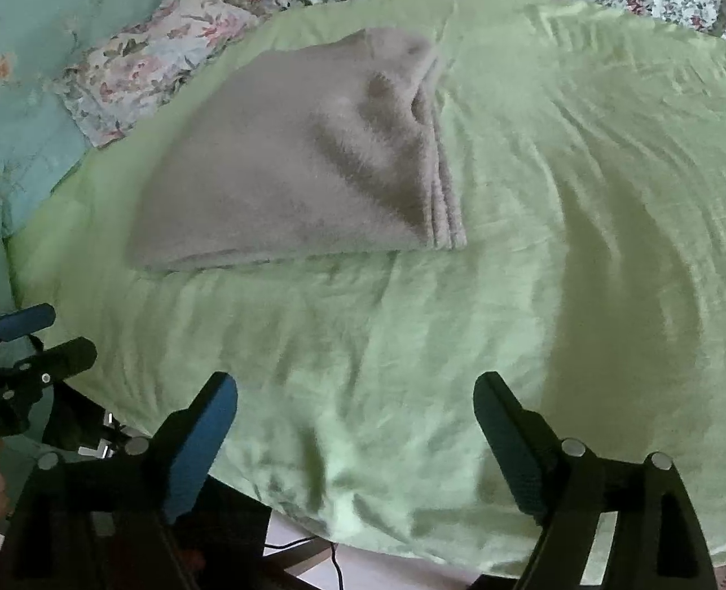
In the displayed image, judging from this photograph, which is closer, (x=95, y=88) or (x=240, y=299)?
(x=240, y=299)

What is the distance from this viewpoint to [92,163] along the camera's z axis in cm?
43.6

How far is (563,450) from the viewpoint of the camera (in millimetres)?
68

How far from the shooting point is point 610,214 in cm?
17.5

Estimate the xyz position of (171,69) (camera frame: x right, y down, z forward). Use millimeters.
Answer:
(-355, -416, 471)

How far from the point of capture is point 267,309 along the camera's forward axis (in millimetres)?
199

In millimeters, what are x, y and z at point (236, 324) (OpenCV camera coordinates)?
(-76, 18, 200)

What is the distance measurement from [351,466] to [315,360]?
0.190 feet

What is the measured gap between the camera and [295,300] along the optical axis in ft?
0.65

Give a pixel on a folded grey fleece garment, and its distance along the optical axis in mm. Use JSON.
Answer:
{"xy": [296, 164], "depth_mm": 199}

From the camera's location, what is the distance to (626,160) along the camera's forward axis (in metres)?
0.19

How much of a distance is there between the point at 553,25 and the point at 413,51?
281 millimetres

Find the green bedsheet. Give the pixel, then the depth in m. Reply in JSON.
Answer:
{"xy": [554, 205], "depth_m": 0.194}

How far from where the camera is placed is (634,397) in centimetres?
12.1

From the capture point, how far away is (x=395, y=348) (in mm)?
172

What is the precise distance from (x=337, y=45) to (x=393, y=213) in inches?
8.74

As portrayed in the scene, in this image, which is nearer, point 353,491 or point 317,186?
point 353,491

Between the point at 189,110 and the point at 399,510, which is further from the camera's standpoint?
the point at 189,110

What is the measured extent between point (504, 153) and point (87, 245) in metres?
0.43
